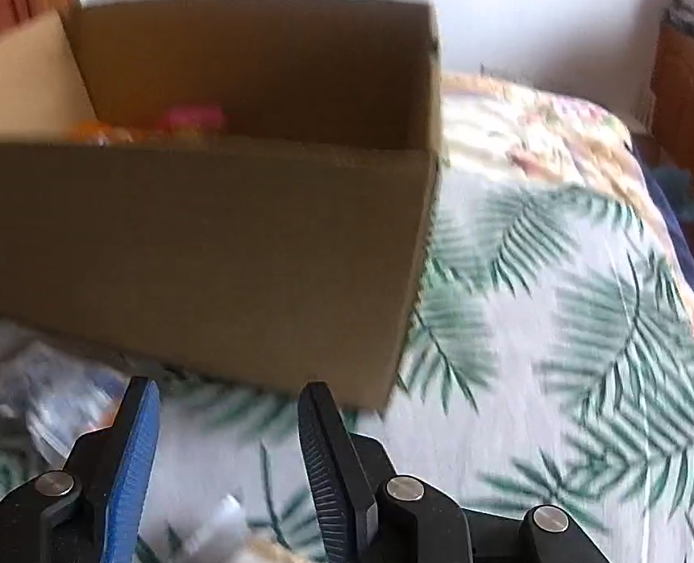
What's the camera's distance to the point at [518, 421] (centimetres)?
21.3 cm
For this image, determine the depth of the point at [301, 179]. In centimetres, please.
13.4 cm
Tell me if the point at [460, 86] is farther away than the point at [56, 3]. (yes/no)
No
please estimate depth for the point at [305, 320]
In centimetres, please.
17.6 cm
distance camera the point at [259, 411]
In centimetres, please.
21.0 cm
